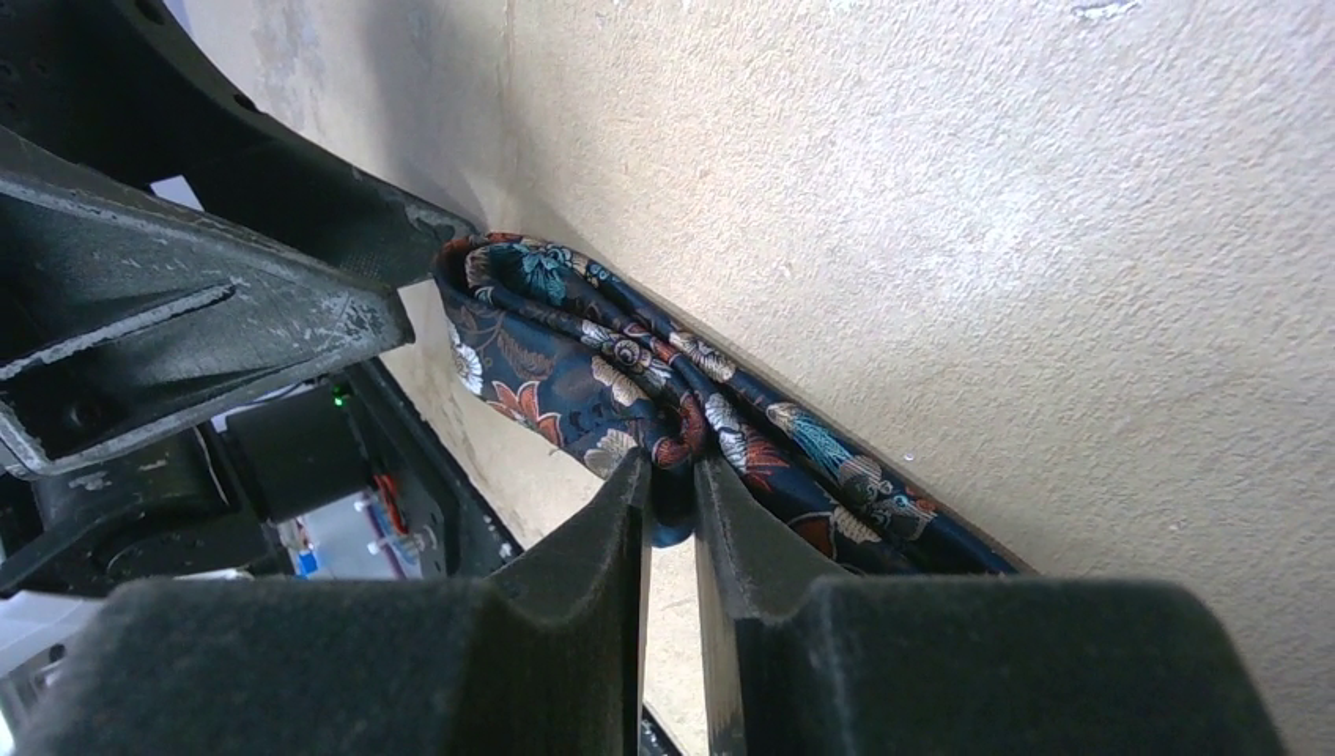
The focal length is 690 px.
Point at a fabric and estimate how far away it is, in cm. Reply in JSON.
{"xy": [576, 358], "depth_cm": 15.3}
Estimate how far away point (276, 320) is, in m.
0.147
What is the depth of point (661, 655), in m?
0.220
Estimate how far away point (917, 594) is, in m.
0.034
